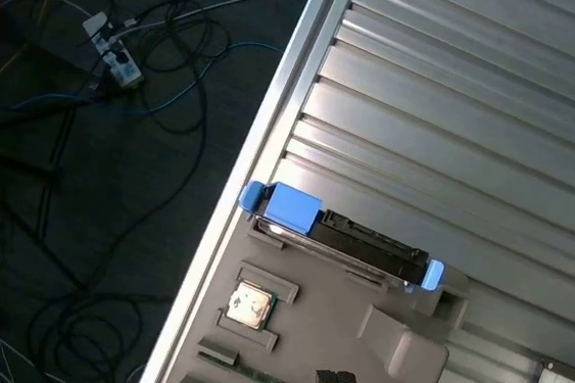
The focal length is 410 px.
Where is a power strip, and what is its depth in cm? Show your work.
Location: (126, 73)
Endpoints: (92, 17), (134, 86)
Span in the image = √((134 − 92)² + (86 − 17)²) = 81 px
Real span ≈ 23.0 cm
Distance from the camera = focal length × real span / span in the image = 410 × 23.0 / 81 = 116.4 cm
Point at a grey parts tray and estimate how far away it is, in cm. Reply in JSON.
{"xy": [333, 321], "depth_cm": 36.3}
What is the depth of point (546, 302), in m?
0.375
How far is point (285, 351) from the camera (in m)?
0.362
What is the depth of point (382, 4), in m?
0.381
